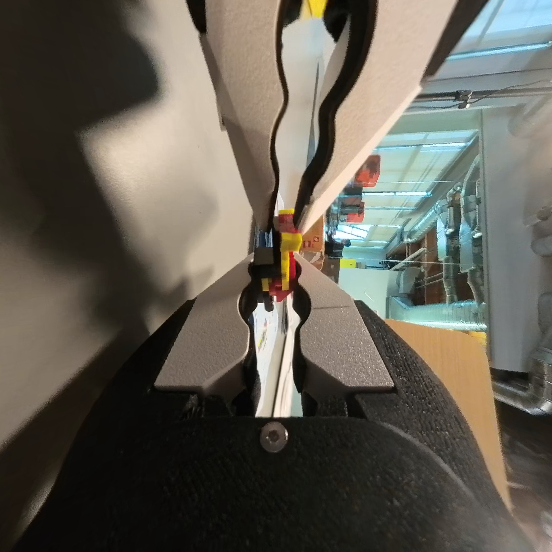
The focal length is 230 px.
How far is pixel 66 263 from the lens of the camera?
0.066 metres

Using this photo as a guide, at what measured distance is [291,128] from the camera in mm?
332

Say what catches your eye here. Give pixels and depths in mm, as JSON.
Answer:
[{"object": "lego model", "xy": [283, 254], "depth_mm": 97}]

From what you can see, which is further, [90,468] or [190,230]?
[190,230]

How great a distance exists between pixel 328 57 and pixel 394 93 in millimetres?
866

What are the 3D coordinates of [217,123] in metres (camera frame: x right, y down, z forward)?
(-0.035, -0.091, 0.138)

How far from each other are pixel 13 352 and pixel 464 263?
4323mm

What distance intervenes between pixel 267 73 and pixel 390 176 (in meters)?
5.630

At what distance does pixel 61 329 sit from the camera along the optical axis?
0.066 meters

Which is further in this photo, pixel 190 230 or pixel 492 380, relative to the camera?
pixel 492 380

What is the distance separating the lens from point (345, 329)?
82 mm

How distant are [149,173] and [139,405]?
0.082m

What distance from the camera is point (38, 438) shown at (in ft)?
0.204

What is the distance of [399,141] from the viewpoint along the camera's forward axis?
386.8 cm

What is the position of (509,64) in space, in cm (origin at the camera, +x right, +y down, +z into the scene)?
(256.3, -232.3, 254.1)

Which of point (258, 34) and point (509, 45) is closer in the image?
point (258, 34)

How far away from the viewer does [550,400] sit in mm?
1969

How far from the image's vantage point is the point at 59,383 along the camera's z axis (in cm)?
6.6
